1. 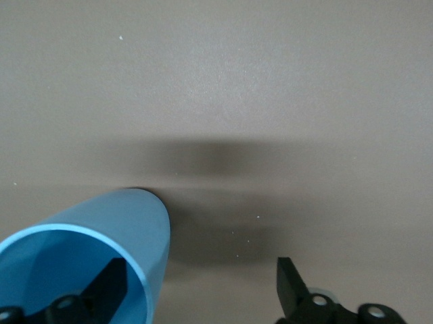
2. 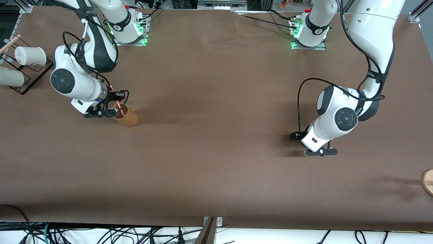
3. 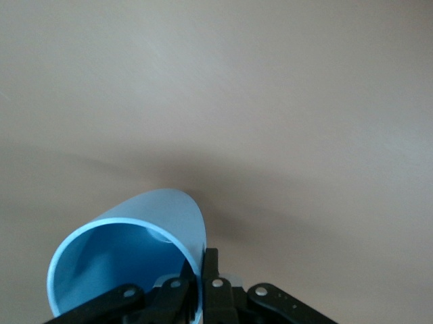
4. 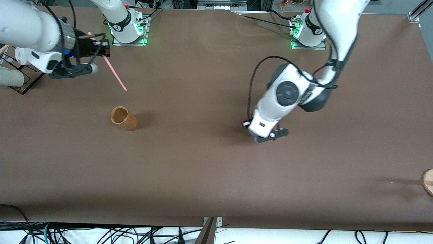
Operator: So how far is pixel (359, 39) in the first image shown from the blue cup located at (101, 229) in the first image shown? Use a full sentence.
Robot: Between pixel (359, 39) in the first image shown and the blue cup located at (101, 229) in the first image shown, the distance is 20.8 cm.
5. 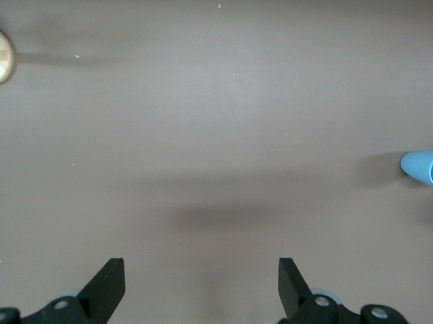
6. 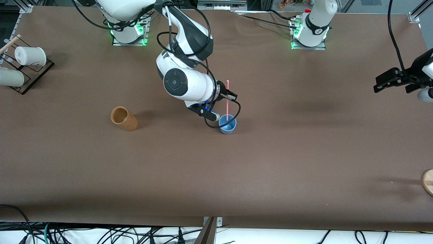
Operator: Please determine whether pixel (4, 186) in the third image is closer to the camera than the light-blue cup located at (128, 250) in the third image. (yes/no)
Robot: No.
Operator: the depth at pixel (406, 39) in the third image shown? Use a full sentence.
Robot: Along the camera's viewing axis, pixel (406, 39) in the third image shown is 27.2 cm out.
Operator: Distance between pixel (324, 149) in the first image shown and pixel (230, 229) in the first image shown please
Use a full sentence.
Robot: Pixel (230, 229) in the first image shown lies at a distance from pixel (324, 149) in the first image shown of about 9.9 cm.
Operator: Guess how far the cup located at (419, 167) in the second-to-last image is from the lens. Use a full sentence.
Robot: The scene depth at the cup located at (419, 167) in the second-to-last image is 54.4 cm.
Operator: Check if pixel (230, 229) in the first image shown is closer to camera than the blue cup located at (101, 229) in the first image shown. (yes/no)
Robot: No.
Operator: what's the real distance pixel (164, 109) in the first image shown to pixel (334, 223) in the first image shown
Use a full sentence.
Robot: The vector from pixel (164, 109) in the first image shown to pixel (334, 223) in the first image shown has a length of 16.4 cm.
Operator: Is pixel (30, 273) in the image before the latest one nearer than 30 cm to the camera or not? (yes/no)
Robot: No.
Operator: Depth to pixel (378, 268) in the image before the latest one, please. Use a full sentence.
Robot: The z-distance from the camera to pixel (378, 268) in the image before the latest one is 64.7 cm.
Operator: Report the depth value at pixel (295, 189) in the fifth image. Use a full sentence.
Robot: The distance between the camera and pixel (295, 189) in the fifth image comes out to 62.2 cm.
